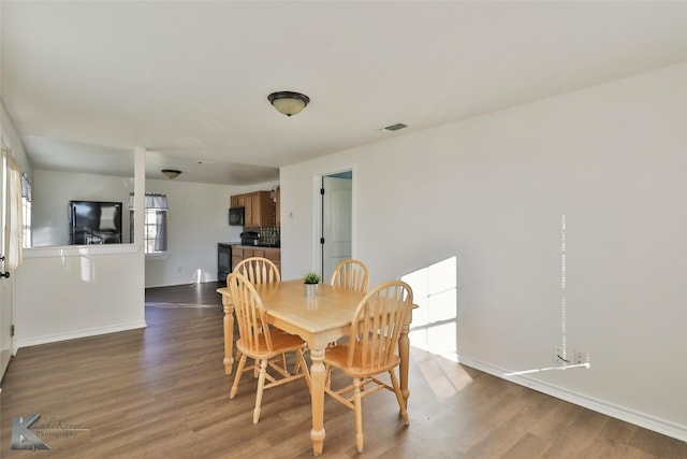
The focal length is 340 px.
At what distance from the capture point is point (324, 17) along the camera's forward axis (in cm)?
163

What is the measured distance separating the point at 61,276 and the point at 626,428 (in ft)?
17.3

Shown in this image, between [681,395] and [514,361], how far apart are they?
98cm

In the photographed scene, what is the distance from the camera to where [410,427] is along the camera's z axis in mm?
2170

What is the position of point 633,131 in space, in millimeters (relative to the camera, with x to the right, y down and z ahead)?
(1904, -641, 2242)

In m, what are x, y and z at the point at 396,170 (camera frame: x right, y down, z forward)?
(0.59, -0.65, 3.78)

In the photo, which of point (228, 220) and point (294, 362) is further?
point (228, 220)

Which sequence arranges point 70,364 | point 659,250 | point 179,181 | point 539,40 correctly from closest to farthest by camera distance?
point 539,40 < point 659,250 < point 70,364 < point 179,181

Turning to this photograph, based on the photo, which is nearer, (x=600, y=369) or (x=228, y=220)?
(x=600, y=369)

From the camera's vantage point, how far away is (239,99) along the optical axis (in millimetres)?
2660

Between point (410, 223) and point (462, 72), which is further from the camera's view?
point (410, 223)

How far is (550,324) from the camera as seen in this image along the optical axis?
2.61 m

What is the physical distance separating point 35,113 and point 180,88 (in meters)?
1.61

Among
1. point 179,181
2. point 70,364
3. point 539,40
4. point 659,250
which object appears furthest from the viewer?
point 179,181

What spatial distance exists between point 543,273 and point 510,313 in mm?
437

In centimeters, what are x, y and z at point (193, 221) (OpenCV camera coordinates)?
(-335, -17, 765)

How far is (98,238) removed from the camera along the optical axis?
249 inches

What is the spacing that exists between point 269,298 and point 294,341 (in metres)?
0.38

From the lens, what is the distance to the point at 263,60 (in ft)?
6.71

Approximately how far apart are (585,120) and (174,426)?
346 cm

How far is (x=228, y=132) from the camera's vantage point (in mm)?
3588

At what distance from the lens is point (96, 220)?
6.35 m

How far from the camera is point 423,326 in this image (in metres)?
3.57
